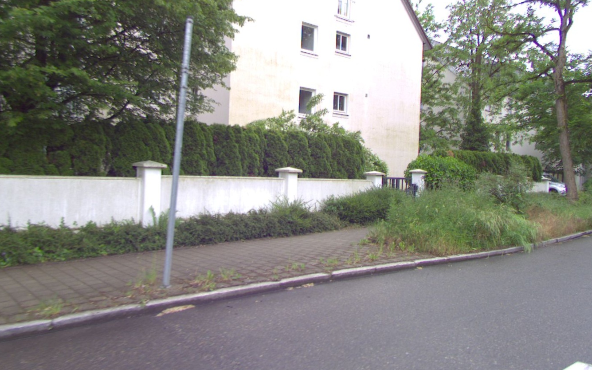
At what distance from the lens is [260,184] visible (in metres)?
10.5

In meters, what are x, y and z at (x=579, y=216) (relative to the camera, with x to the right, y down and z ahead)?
(7.42, 0.78, 12.15)

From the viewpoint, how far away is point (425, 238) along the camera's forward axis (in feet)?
27.4

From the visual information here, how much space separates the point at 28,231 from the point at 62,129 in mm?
1831

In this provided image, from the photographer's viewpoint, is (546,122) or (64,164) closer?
(64,164)

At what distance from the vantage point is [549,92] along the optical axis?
1719 centimetres

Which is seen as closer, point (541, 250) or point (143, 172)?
point (143, 172)

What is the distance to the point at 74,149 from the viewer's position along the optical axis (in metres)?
7.69

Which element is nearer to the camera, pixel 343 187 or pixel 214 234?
pixel 214 234

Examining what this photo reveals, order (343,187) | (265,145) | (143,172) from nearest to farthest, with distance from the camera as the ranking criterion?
(143,172) → (265,145) → (343,187)

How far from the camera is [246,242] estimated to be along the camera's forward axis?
8.52 meters

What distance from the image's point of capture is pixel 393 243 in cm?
843

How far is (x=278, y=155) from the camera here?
450 inches

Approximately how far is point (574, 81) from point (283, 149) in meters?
12.7

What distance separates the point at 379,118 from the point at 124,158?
15.4 metres

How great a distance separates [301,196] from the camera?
1160 centimetres

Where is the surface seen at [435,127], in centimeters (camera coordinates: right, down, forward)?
(1018, -411, 3308)

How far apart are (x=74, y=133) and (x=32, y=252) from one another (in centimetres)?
228

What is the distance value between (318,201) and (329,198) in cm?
33

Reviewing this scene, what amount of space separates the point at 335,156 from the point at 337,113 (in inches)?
281

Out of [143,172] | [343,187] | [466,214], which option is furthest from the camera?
[343,187]

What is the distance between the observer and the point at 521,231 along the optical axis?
9.59 meters

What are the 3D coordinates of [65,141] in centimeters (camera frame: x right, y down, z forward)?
(-414, -74, 760)
